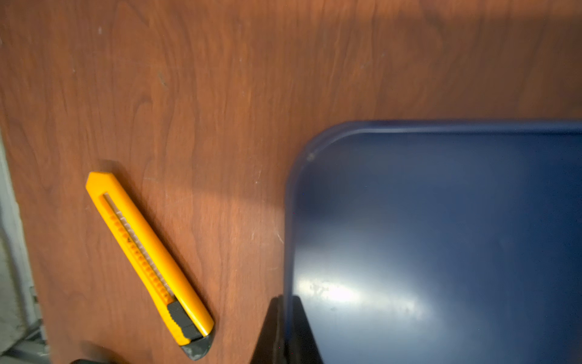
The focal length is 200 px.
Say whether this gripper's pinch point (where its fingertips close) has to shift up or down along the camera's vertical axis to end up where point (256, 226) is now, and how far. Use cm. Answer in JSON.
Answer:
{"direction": "up", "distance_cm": 2.3}

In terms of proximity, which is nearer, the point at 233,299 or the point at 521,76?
the point at 521,76

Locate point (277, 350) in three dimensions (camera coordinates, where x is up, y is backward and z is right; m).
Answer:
(-0.047, -0.062, -0.003)

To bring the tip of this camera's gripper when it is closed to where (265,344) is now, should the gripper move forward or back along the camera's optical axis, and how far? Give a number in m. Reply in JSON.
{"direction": "back", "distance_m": 0.031}

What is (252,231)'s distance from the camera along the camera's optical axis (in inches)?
5.79

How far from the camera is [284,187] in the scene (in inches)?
5.34

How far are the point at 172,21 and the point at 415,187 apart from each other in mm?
170

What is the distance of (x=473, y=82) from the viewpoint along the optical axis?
0.108 metres

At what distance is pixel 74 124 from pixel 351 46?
19.0 cm

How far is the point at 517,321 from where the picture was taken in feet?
0.427

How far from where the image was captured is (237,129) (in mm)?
130

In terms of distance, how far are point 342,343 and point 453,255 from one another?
0.090 meters

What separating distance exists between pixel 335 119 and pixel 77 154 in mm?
184

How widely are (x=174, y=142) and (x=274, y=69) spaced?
79 millimetres

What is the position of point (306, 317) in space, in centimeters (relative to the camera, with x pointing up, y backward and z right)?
(-4.6, -7.7, 0.7)

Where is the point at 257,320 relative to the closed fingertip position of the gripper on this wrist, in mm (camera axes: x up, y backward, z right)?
(-53, -72, -25)

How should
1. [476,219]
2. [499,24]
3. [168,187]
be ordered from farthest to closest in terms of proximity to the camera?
[168,187], [476,219], [499,24]

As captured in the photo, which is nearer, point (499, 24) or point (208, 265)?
point (499, 24)

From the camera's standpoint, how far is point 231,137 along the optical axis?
132 mm

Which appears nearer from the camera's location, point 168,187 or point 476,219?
point 476,219

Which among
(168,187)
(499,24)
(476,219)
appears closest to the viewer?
(499,24)

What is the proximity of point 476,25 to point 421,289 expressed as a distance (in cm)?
14.1

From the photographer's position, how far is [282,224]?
0.468 ft

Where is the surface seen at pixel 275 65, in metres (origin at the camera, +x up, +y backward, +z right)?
(0.065, -0.118, -0.007)

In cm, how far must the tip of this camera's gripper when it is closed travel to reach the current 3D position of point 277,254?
5.4

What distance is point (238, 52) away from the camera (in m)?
0.119

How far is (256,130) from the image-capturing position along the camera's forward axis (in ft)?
0.422
